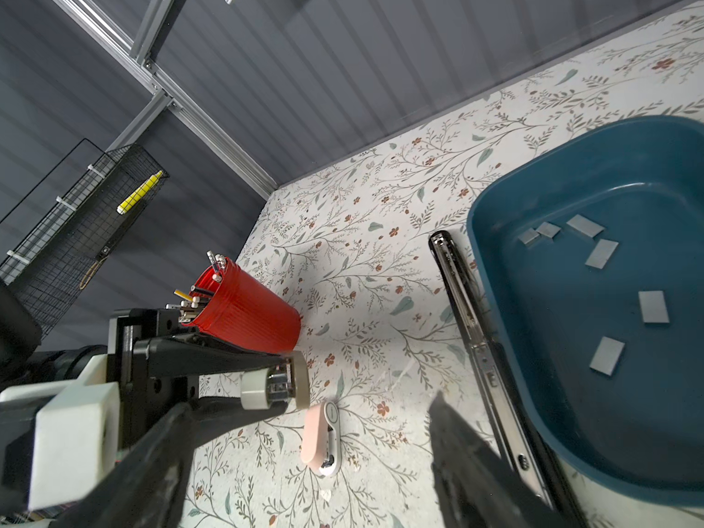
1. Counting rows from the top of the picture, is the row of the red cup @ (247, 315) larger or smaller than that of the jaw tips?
smaller
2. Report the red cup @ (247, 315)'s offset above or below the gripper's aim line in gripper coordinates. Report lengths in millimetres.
down by 195 millimeters
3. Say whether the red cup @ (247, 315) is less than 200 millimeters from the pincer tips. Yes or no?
no
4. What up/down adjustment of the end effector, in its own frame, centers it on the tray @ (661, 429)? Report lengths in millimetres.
down by 97 millimeters
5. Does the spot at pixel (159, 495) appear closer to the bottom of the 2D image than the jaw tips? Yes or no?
yes
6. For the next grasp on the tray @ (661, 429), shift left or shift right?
right
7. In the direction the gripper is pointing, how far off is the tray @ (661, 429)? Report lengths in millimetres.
62 millimeters
